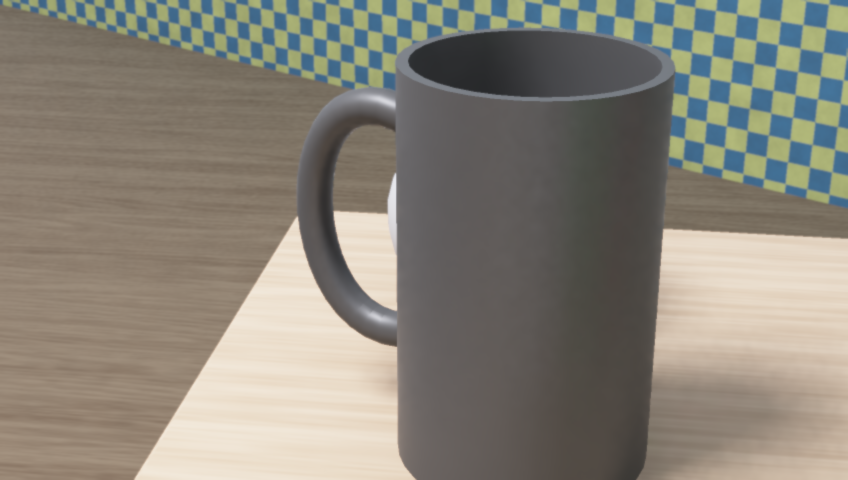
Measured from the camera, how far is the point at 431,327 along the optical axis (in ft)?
1.068

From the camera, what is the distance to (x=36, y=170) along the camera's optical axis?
125.13 inches

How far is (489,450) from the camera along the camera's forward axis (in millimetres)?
328

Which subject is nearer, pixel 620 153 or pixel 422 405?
pixel 620 153

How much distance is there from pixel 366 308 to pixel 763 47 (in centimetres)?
274.8

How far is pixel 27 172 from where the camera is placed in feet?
10.385

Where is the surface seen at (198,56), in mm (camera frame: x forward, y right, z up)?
(4130, -687, 559)

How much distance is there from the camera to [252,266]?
2.665 metres

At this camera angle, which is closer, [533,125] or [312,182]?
[533,125]

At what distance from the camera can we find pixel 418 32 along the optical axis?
359.2cm

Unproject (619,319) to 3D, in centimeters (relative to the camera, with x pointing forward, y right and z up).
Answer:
(32.0, 4.6, -1.9)

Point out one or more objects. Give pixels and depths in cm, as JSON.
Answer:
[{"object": "mug", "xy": [512, 248], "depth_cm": 30.6}]

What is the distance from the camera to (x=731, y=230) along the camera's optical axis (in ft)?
9.328

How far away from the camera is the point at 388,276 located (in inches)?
18.31

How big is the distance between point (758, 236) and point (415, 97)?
0.753ft

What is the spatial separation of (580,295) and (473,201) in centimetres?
3.3

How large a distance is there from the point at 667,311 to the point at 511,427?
131 millimetres
